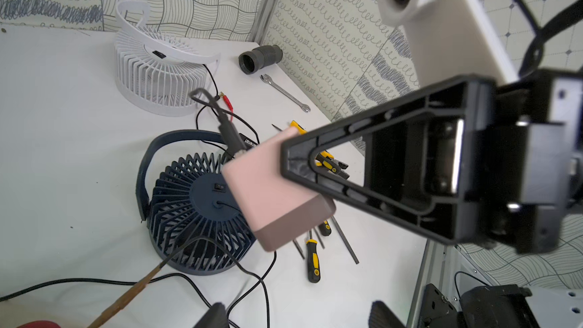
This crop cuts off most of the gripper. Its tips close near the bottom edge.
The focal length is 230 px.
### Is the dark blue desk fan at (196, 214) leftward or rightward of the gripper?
Left.

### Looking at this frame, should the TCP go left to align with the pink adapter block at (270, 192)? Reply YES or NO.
YES.

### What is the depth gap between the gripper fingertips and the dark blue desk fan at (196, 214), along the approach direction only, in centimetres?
14 centimetres.

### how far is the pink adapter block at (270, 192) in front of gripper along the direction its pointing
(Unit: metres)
0.03 metres.

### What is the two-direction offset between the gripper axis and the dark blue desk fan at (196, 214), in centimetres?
11 centimetres left, then 4 centimetres down.

